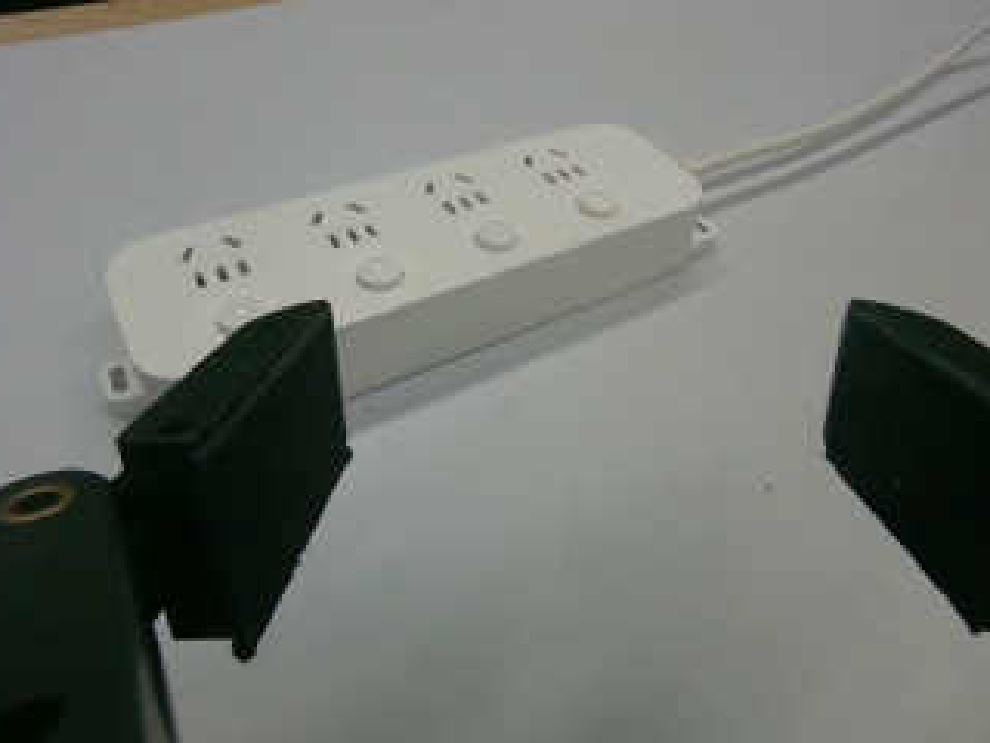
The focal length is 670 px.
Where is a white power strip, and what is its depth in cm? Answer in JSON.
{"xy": [462, 249], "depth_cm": 22.2}
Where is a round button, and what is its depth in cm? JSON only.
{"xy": [378, 273], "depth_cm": 20.7}
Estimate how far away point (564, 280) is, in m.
0.236
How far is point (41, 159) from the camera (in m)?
0.295
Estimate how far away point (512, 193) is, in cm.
24.5
